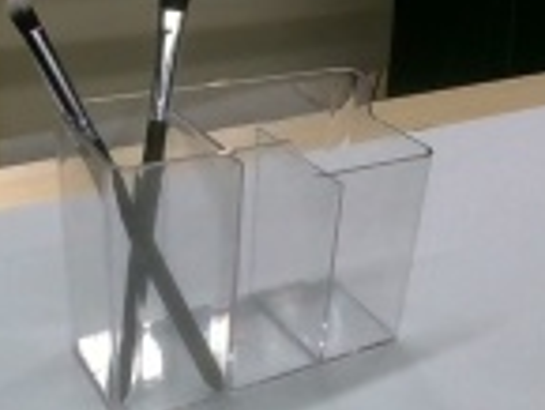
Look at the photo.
Input: what is distance of the spot at <415, 84> to the camera
(Unit: cm)
Output: 160.5 centimetres
Input: ok so the spot at <437, 306> and the spot at <441, 220>, which one is further away from the camera in this shot
Output: the spot at <441, 220>
Input: what is distance of the spot at <171, 283> to the camera
(Unit: cm)
Output: 26.5 centimetres
Input: What depth would a depth sensor at the camera report for the spot at <295, 295>? (Unit: cm)
Output: 29.6 centimetres
Input: If I'm looking through this camera, how far away is the spot at <84, 39>? (Unit: cm)
Output: 159.9 centimetres
